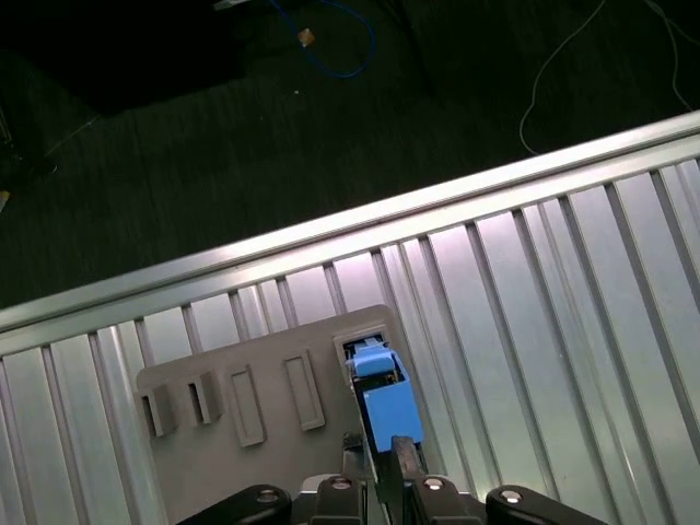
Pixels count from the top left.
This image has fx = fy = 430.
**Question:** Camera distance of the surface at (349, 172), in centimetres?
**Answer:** 118.1 cm.

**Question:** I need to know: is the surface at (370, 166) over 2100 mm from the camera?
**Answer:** No.

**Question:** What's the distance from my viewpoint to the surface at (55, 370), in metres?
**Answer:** 0.344 m.

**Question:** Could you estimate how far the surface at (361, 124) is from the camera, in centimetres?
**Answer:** 119.7 cm.

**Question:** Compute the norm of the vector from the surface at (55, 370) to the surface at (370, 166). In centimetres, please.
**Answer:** 95.7 cm.

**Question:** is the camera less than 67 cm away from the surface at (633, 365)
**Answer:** Yes.

